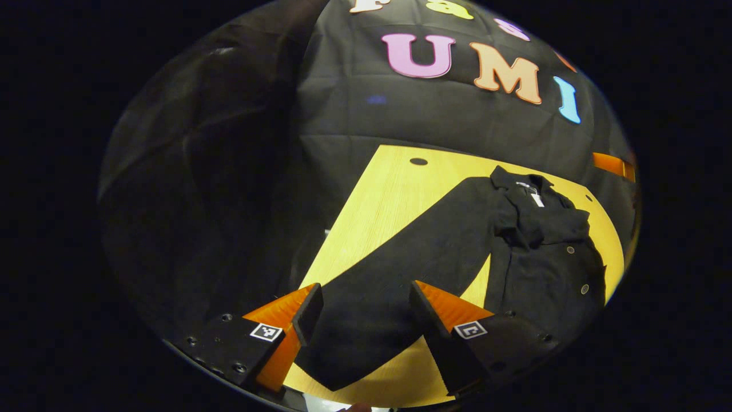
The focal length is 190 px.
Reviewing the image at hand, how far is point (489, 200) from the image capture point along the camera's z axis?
0.297 meters

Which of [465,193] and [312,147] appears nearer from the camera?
[465,193]

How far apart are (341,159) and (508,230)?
2.519 ft

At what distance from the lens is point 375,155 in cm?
52.8

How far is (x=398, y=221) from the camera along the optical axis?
0.286m

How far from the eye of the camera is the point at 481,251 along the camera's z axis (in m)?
0.218

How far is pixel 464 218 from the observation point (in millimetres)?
274

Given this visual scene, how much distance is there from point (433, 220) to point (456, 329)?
23.0 cm

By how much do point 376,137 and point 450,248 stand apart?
662 mm

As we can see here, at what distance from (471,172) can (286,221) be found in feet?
2.301

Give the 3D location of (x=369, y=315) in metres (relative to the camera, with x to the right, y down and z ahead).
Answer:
(0.003, 0.125, 0.156)

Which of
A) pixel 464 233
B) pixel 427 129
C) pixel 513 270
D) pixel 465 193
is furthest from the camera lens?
pixel 427 129

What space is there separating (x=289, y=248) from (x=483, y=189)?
0.734 m

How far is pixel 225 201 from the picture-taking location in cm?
36.0

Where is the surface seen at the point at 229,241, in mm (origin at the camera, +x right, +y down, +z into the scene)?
(-372, 102, 381)

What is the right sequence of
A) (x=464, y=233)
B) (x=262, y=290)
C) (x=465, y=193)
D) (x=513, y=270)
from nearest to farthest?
(x=513, y=270)
(x=464, y=233)
(x=465, y=193)
(x=262, y=290)

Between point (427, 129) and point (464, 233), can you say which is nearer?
point (464, 233)

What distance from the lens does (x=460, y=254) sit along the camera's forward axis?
0.218m

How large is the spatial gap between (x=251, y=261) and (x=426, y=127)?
0.854 m

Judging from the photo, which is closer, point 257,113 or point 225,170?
point 225,170

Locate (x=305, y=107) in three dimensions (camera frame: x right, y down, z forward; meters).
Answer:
(-0.282, -0.527, 0.687)

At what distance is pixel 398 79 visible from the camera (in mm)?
545

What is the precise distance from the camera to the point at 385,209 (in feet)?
1.027
